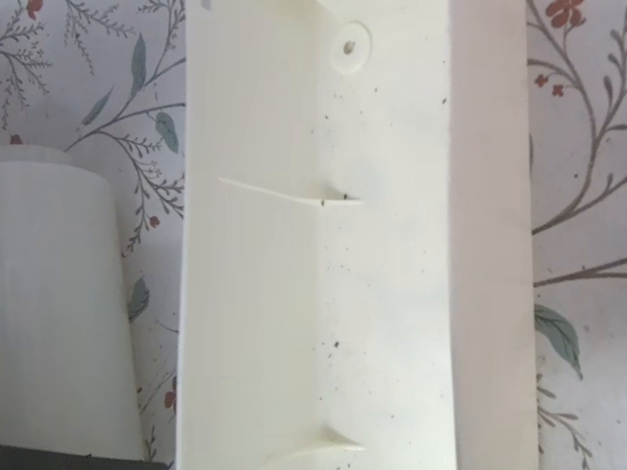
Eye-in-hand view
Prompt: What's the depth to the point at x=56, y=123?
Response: 33.2 cm

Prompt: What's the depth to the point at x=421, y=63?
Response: 19.3 cm

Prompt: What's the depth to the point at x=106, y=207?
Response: 27.6 cm

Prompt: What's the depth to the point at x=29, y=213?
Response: 24.8 cm

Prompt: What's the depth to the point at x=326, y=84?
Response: 21.8 cm

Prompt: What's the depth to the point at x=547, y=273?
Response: 16.0 cm

